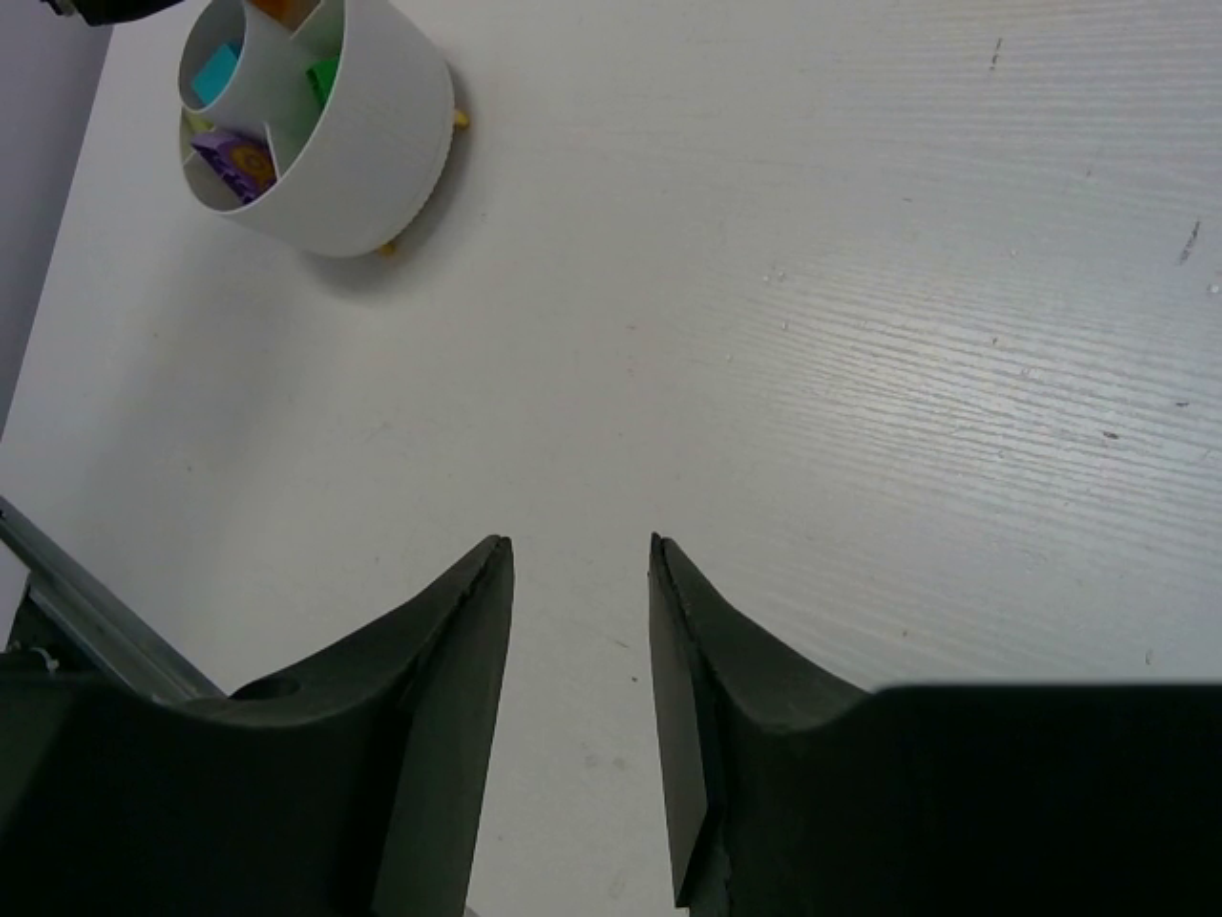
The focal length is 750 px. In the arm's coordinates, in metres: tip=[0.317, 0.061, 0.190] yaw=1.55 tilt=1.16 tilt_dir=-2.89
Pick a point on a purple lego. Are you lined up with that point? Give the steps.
Purple lego: at (235, 157)
Where the gripper would land if it went straight down: (829, 587)
Gap right in the picture: about -0.270 m
Gap up in the picture: about 0.224 m
Picture right, in the arm's axes = (cos(yaw), sin(yaw)) = (cos(1.55), sin(1.55)) = (0.021, 1.000)
Picture up, in the arm's axes = (-sin(yaw), cos(yaw)) = (-1.000, 0.021)
Move = gap right * picture right + gap up * picture up = -0.270 * (0.021, 1.000) + 0.224 * (-1.000, 0.021) = (-0.230, -0.265) m
Target = tip + move = (0.317, 0.061) + (-0.230, -0.265) = (0.087, -0.204) m
Length of the move = sqrt((-0.230)^2 + (-0.265)^2) = 0.351 m
Lined up (within 0.02 m)? 0.351 >= 0.02, so no
